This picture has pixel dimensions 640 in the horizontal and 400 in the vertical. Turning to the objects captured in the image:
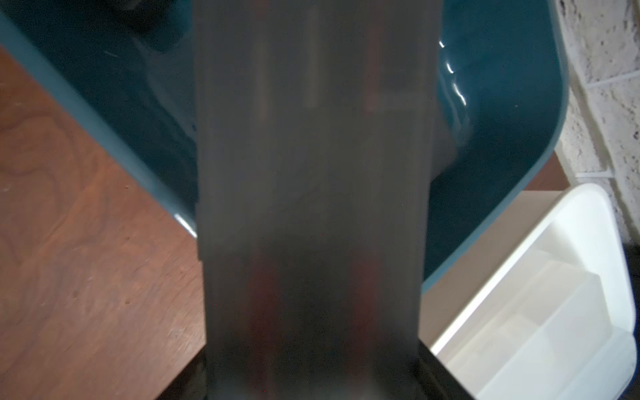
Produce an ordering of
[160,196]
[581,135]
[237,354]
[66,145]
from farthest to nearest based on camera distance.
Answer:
[581,135], [66,145], [160,196], [237,354]

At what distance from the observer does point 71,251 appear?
158mm

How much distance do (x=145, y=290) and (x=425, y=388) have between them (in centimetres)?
20.0

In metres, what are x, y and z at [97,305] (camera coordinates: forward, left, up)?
(0.168, 0.163, -0.069)

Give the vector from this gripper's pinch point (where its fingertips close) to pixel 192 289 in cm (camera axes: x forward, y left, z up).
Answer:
(9.1, 10.1, -1.4)

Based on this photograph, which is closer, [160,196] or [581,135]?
[160,196]

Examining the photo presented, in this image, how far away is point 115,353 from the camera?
17.6cm

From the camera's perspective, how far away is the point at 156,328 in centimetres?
18.2

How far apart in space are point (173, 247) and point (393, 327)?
0.574 ft

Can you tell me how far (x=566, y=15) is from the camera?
0.735 ft

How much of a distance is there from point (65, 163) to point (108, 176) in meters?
0.023

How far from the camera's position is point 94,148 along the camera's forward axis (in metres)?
0.150

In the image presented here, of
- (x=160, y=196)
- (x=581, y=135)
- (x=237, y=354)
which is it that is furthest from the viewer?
(x=581, y=135)

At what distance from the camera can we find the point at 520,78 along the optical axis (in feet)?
0.552

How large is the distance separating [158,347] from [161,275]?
59 mm

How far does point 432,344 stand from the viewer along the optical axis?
0.158m

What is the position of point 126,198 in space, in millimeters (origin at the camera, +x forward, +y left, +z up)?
(163, 137, 5)

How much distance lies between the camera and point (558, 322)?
0.527 feet

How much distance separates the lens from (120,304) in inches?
6.78

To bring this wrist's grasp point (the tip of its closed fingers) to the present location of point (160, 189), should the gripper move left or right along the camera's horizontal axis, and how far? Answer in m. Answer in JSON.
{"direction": "left", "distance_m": 0.070}

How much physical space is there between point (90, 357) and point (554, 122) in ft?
1.236

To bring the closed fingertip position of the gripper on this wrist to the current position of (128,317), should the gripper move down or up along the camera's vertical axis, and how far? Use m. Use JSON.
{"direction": "down", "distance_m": 0.031}

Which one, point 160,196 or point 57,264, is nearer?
point 160,196

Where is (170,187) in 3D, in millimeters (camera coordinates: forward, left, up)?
(106, 68, 8)

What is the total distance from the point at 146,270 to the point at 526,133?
30.7 cm

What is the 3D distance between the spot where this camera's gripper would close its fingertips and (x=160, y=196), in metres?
0.089
